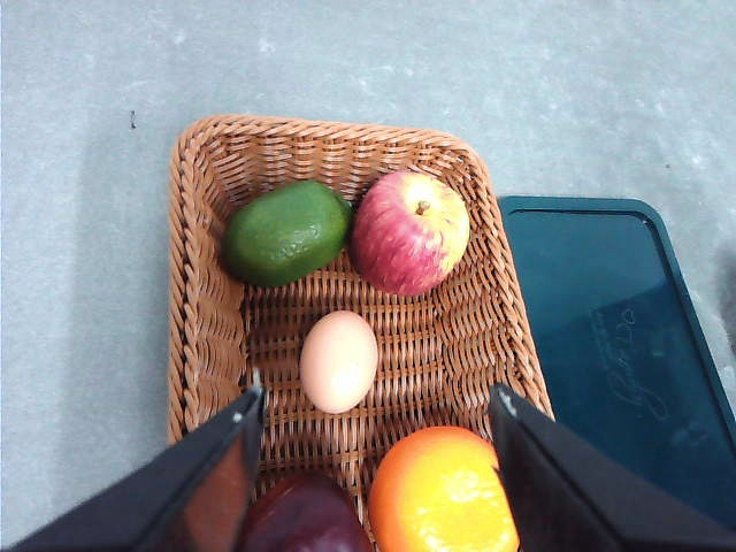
Query: will need to grip the red-yellow apple at (412,223), how wide is it
Reply in plain English.
Result: The width across the red-yellow apple at (412,223) works out to 6.6 cm.
Query: What's the egg's width? Reply in plain English.
Result: The egg measures 4.2 cm across.
Query: To grasp the green fruit at (290,230), what opening width is needed? Reply in plain English.
Result: The width across the green fruit at (290,230) works out to 5.1 cm.
Query: Which one is farther, camera-wise: the orange fruit at (438,497) or the red-yellow apple at (412,223)? Reply in plain English.
Result: Given the orange fruit at (438,497) and the red-yellow apple at (412,223), the farther one from the lens is the red-yellow apple.
Query: From end to end, how long is the green fruit at (290,230)? Reply in plain English.
Result: The real-world length of the green fruit at (290,230) comes to approximately 8.1 cm.
